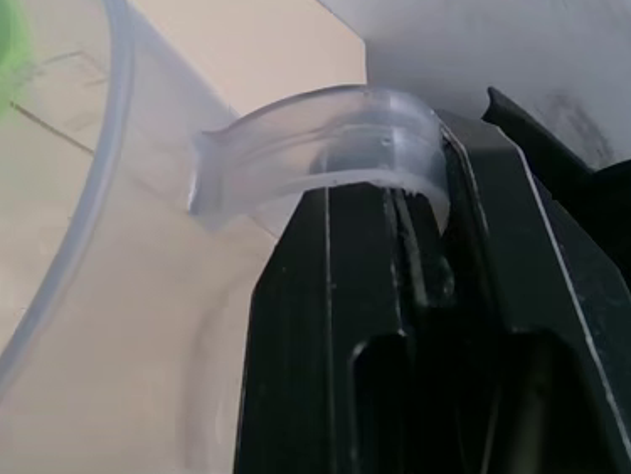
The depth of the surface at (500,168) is 2.8 inches.
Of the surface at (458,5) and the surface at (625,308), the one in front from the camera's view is the surface at (625,308).
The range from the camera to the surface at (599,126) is 34.2 inches.
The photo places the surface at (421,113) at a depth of 3.2 inches.
